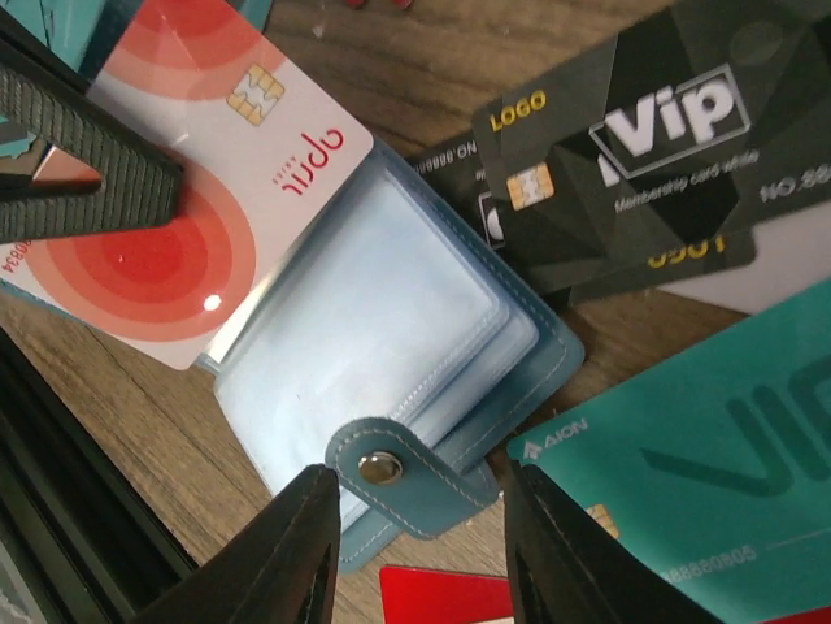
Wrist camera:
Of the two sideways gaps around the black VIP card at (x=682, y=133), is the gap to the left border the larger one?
yes
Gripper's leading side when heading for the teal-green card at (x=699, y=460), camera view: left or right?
right
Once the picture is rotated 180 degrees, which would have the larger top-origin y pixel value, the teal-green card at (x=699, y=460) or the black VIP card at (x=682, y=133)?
the black VIP card
